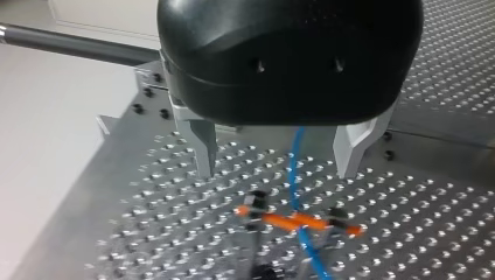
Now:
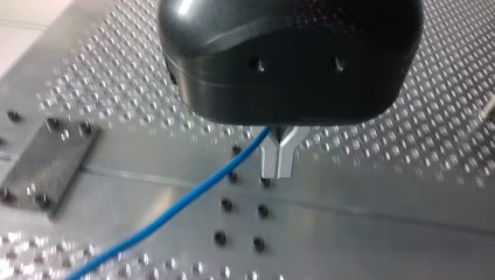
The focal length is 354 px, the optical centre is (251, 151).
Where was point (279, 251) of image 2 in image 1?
[404, 162]
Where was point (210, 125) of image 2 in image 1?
hidden
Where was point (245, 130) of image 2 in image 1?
hidden
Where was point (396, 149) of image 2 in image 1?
[480, 105]
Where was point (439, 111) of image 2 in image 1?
out of view
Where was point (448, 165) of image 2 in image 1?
out of view
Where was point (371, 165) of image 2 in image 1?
[462, 113]
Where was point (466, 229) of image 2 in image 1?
out of view
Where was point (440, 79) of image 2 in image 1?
out of view
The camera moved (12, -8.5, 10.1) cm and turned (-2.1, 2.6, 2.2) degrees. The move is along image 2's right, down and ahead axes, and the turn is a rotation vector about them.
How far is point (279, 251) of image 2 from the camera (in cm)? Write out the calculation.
Match in image 1: (404, 162)
Lens distortion: small
Corrected for the turn = (404, 162) rotated by (2.1, -2.6, -2.2) degrees = (385, 143)
Disparity in y = 143 - 251 = -108 px
Pixels from centre = 143 - 151 = -8 px
Depth = (focal length * move down - pixels from centre * move ahead) / disparity = (354 * (-8.5) - (-8) * 10.1) / (-108) = (-3009 - (-80.8)) / (-108) = -2928.2 / (-108) = 27.1 cm
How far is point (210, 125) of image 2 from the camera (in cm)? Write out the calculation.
Match in image 1: hidden, so can't triangulate
Estimated depth ~ 35.7 cm
